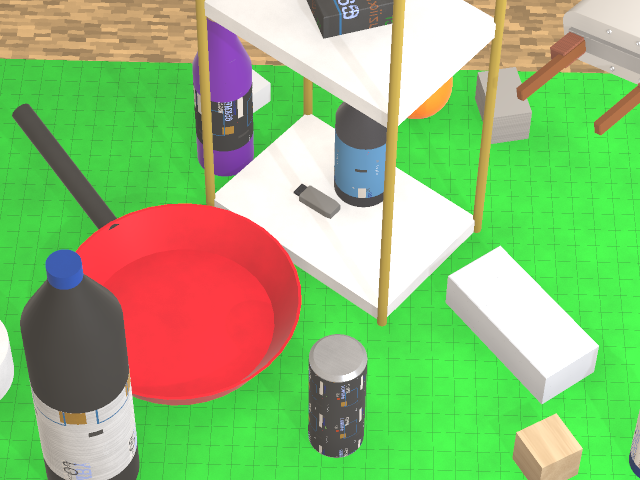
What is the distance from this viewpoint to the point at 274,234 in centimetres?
208.7

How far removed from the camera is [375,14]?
6.097ft

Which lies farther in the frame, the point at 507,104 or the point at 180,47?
the point at 180,47

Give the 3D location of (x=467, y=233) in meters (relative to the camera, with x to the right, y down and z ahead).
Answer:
(0.151, -0.007, 2.103)

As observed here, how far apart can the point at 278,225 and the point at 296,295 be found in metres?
0.112

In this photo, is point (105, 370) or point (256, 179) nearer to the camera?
point (105, 370)

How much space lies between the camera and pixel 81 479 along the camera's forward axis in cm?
187.0

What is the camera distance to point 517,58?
3375mm

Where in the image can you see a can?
(337,395)

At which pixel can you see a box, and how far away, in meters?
(521,324), 1.985 meters

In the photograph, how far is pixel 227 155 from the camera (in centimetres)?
213.3

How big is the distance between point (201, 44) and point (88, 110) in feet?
1.041

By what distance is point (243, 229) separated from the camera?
2.068m

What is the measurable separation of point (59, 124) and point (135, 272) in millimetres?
224

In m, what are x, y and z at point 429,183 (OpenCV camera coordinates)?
(0.115, -0.059, 2.155)

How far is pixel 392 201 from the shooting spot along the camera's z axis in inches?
74.36

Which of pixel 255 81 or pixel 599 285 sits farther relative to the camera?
pixel 255 81

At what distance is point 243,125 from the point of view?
6.917 feet

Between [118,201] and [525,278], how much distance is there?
43.6cm
